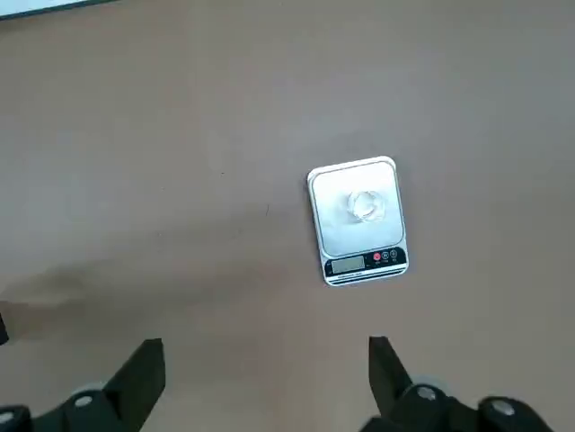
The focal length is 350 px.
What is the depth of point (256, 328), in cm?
62.2
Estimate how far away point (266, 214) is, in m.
0.60
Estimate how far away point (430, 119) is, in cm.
58.2
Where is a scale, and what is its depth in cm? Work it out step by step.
Position in the image: (354, 195)
Endpoints: (349, 162), (369, 280)
Span in pixels = √((369 − 349)² + (280 − 162)²) = 120 px
True span ≈ 20.1 cm
Distance = focal length × true span ÷ span in pixels = 350 × 20.1 ÷ 120 = 58.6 cm
